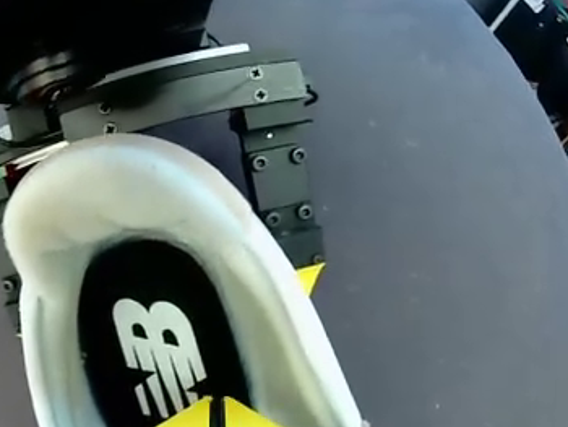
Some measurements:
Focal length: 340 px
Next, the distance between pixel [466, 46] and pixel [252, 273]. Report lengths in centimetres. 33.9cm.
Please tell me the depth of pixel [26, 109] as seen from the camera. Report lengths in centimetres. 9.1cm.
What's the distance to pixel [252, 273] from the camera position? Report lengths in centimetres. 8.2cm.
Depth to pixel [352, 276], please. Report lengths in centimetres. 17.8cm.
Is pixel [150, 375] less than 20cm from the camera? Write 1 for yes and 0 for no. 1
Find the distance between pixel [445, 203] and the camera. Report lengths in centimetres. 20.7cm.
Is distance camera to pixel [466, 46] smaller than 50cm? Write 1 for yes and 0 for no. 1
